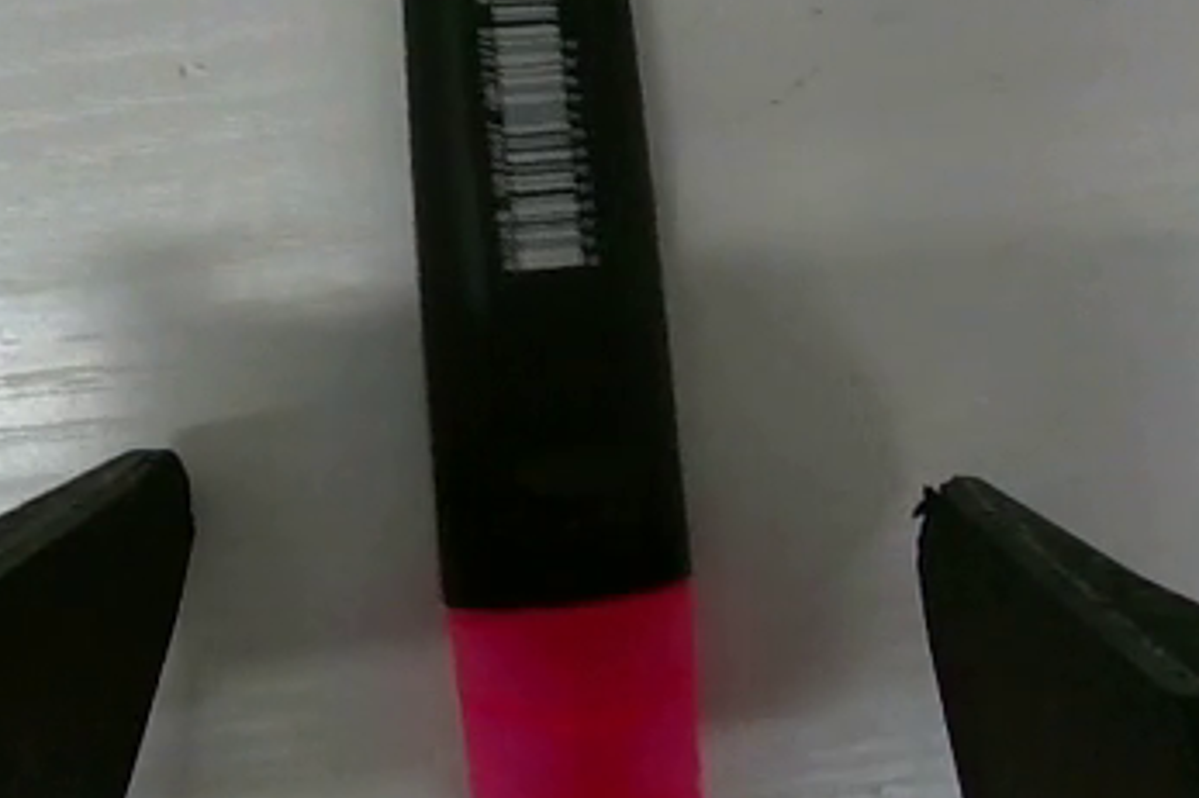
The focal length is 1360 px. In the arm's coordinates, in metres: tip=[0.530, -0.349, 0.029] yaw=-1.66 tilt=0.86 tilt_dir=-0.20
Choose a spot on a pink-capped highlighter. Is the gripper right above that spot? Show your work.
Pink-capped highlighter: at (558, 488)
Spot straight below the gripper: (545, 496)
Error right in the picture ≈ 0.001 m
Error up in the picture ≈ 0.002 m
Picture right, in the arm's axes = (cos(yaw), sin(yaw)) = (cos(-1.66), sin(-1.66)) = (-0.089, -0.996)
Picture up, in the arm's axes = (-sin(yaw), cos(yaw)) = (0.996, -0.089)
Move = error right × picture right + error up × picture up = 0.001 × (-0.089, -0.996) + 0.002 × (0.996, -0.089) = (0.002, -0.001) m
New position = tip + move = (0.530, -0.349) + (0.002, -0.001) = (0.532, -0.350) m
Length of the move = √(0.002² + (-0.001)²) = 0.002 m
Lined up (within 0.02 m)? 0.002 < 0.02, so yes
